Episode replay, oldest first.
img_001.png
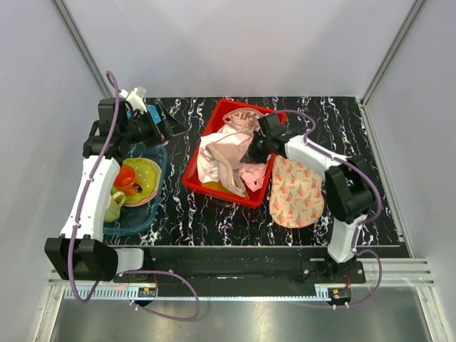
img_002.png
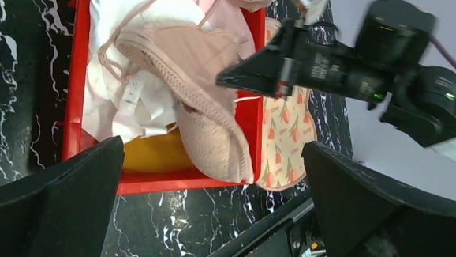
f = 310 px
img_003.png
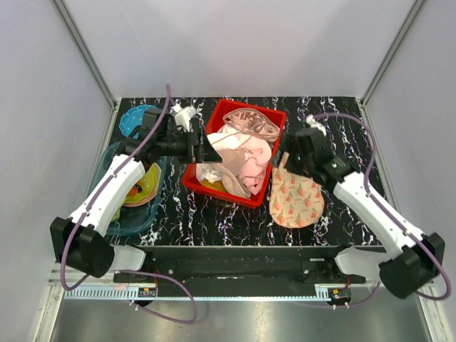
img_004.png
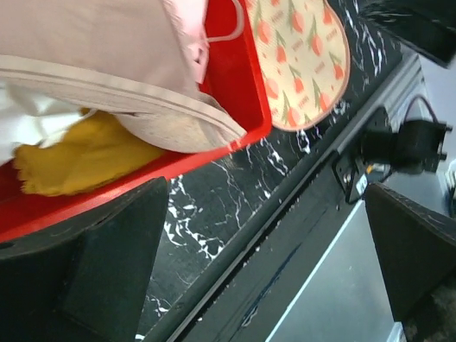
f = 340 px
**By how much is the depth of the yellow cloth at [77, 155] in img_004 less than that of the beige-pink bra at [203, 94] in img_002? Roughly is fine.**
0.07 meters

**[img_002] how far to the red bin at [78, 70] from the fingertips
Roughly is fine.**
0.22 meters

